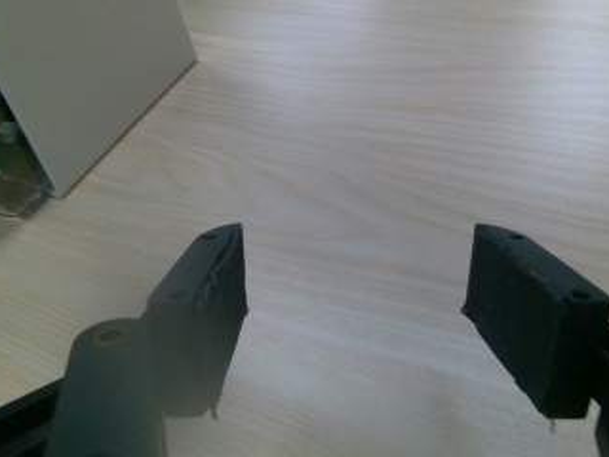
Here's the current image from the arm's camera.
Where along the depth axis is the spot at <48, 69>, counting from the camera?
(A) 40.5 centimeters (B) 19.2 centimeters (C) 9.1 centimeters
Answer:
(B)
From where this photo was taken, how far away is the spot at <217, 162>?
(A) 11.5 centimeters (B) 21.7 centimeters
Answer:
(B)
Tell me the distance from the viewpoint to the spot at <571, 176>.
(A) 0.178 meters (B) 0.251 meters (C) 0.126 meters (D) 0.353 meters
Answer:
(A)
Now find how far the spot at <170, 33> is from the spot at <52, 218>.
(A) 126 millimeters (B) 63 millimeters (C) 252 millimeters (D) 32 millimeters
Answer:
(A)
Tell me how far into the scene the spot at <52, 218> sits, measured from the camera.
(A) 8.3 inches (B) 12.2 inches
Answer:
(A)
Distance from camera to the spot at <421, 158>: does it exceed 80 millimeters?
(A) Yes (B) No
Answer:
(A)
